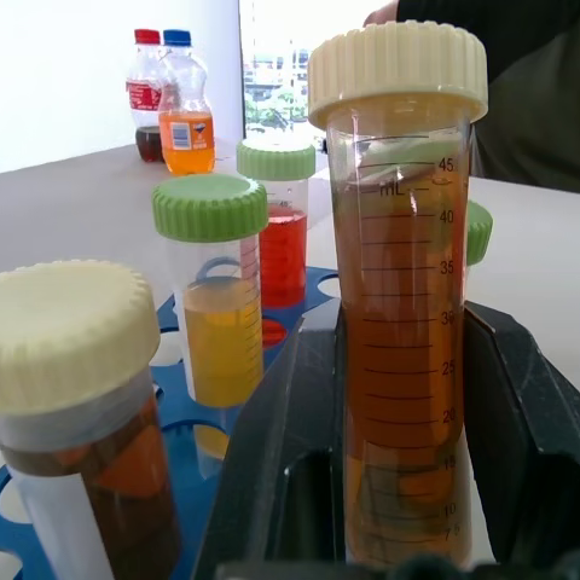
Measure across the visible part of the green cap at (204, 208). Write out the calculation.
Actual size ≈ 3.4 cm
Endpoints: (152, 208), (266, 208)
Size in pixels = 266 − 152 = 114 px
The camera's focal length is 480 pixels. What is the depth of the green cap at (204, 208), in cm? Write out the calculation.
Distance from the camera = focal length × actual size ÷ size in pixels = 480 × 3.4 ÷ 114 = 14.3 cm
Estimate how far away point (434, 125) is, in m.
0.078
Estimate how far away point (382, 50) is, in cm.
7.3
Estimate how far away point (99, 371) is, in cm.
8.7
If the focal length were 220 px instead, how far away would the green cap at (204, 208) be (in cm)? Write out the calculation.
Distance from the camera = focal length × actual size ÷ size in pixels = 220 × 3.4 ÷ 114 = 6.6 cm
